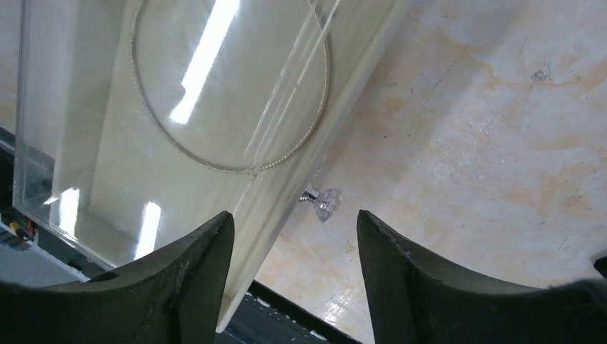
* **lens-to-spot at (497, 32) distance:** 0.18 m.
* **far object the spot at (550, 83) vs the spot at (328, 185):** The spot at (328, 185).
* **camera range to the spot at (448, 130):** 0.21 m.
